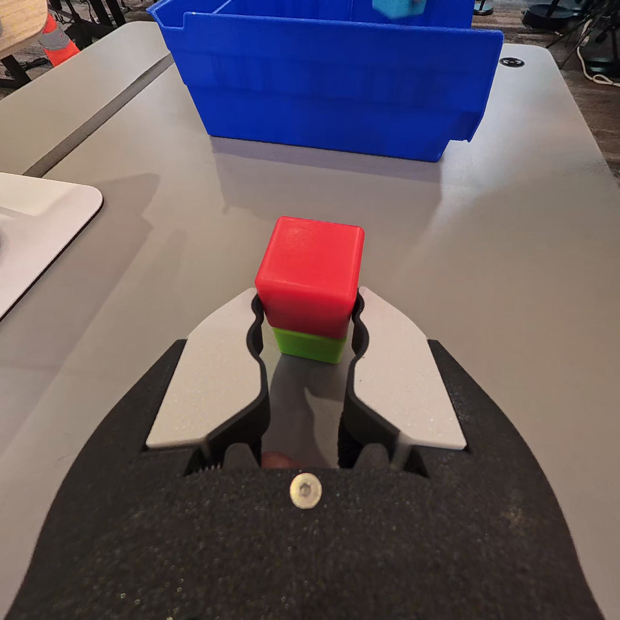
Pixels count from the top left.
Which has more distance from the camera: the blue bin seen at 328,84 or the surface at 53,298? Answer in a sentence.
Of the surface at 53,298 and the blue bin seen at 328,84, the one farther from the camera is the blue bin seen at 328,84.
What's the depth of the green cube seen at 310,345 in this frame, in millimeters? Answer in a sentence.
In this image, the depth of the green cube seen at 310,345 is roughly 151 mm.
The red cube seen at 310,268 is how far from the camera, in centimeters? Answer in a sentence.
In this image, the depth of the red cube seen at 310,268 is roughly 10.8 cm.
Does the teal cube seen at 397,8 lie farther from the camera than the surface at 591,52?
no
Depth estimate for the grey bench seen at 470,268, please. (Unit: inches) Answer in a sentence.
The grey bench seen at 470,268 sits 8.2 in from the camera.
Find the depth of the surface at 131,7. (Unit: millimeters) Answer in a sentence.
The z-distance from the camera to the surface at 131,7 is 2756 mm.
